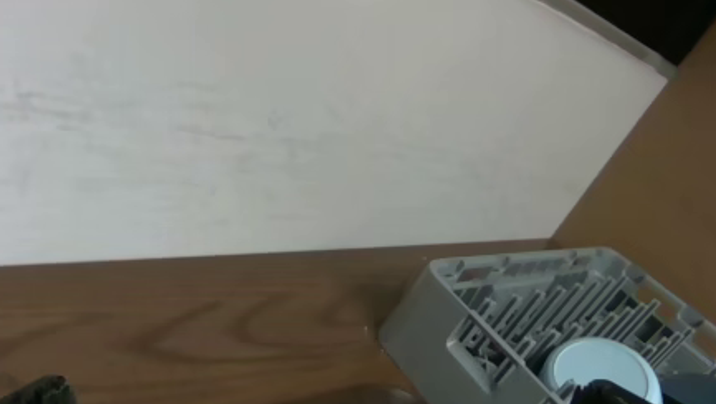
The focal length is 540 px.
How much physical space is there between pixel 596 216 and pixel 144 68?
0.904 m

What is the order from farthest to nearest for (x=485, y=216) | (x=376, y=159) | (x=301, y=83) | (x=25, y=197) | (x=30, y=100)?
(x=485, y=216), (x=376, y=159), (x=301, y=83), (x=25, y=197), (x=30, y=100)

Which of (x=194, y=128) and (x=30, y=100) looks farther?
(x=194, y=128)

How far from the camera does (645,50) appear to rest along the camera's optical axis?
91.6 cm

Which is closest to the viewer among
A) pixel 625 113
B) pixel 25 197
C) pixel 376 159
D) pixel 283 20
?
pixel 25 197

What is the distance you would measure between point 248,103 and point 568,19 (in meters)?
0.459

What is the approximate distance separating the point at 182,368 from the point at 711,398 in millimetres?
477

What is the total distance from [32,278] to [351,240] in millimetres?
382

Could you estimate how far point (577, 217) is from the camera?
1.080 metres

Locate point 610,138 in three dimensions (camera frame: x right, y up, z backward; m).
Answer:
(0.452, 0.114, -0.995)

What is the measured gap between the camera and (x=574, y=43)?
0.755 m

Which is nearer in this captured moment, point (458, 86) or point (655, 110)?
point (458, 86)

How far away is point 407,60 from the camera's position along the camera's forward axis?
582 millimetres

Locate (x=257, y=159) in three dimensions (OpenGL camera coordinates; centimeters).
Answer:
(-10.2, 4.2, -53.5)

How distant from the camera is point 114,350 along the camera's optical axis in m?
0.407

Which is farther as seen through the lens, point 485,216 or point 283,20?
point 485,216

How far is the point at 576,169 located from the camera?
3.242 ft

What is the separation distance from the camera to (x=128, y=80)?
41.2cm

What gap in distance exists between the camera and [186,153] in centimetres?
48.0

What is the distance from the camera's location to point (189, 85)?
0.447 metres

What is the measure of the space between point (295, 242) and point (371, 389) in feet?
0.694

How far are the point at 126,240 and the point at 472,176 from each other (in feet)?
1.604

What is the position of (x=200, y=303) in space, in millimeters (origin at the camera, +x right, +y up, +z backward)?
(-149, -96, -496)
